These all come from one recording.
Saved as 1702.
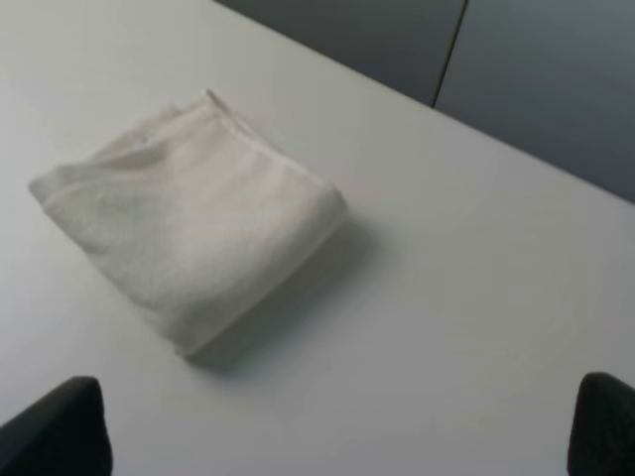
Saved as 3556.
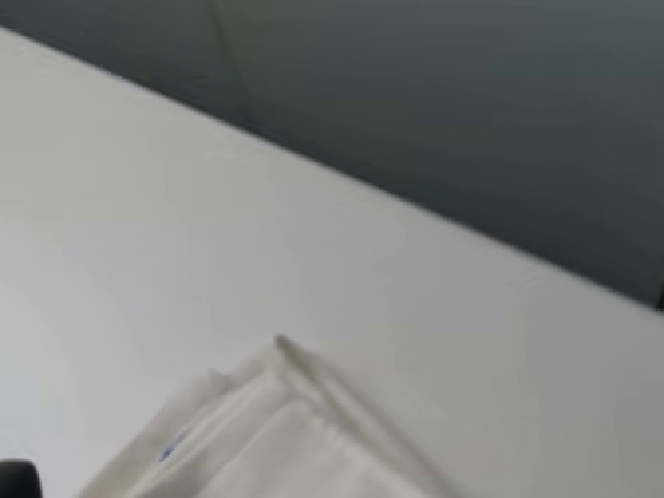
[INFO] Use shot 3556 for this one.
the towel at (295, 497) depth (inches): 13
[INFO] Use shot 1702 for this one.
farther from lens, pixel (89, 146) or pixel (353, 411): pixel (89, 146)
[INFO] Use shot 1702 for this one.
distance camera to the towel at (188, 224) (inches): 17
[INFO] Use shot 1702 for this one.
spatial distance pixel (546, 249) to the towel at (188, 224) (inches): 11
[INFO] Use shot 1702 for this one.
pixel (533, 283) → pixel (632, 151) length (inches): 10
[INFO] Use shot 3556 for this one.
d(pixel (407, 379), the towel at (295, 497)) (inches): 3
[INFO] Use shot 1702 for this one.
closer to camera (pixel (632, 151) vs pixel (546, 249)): pixel (546, 249)
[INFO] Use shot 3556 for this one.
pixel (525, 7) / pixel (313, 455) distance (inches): 11
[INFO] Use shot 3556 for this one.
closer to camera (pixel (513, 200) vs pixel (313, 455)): pixel (313, 455)
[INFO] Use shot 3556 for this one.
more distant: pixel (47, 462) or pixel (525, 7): pixel (525, 7)
